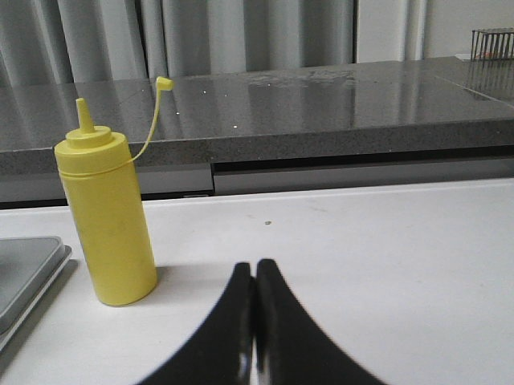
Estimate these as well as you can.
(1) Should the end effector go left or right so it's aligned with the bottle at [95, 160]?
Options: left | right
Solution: left
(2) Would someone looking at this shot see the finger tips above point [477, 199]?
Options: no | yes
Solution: no
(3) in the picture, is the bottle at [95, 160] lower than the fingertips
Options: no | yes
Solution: no
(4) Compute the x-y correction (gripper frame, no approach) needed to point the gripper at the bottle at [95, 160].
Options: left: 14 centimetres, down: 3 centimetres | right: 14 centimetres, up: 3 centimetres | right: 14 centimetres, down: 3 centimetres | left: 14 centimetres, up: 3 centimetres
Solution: left: 14 centimetres, down: 3 centimetres
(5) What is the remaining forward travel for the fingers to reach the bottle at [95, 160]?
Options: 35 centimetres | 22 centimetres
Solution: 22 centimetres
